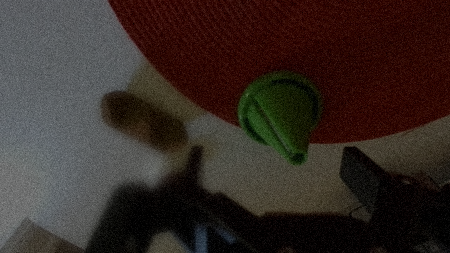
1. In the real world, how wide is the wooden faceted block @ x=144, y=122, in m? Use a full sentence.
A grasp on the wooden faceted block @ x=144, y=122 requires a jaw opening of about 0.032 m.
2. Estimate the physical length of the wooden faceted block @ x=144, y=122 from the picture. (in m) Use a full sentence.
A ruler laid along the wooden faceted block @ x=144, y=122 would read about 0.074 m.
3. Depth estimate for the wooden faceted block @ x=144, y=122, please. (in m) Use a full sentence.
The photo places the wooden faceted block @ x=144, y=122 at a depth of 0.208 m.
